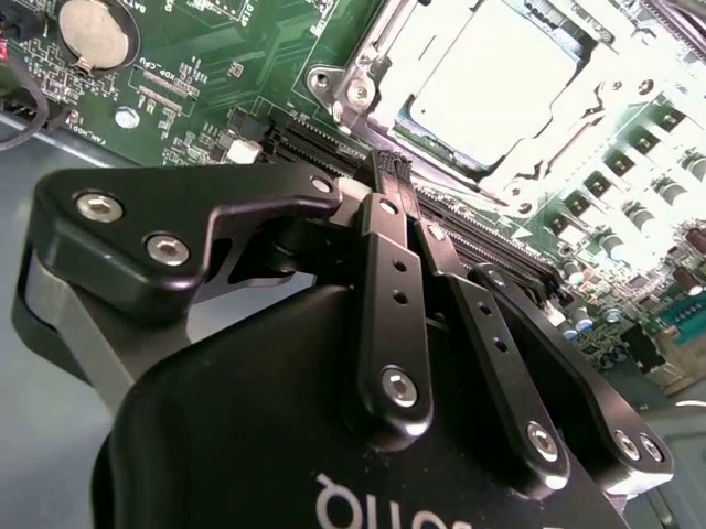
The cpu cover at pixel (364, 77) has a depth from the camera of 139 millimeters.
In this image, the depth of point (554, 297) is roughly 190 millimeters.
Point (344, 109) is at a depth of 148 millimeters.
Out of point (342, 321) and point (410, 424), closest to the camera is point (410, 424).
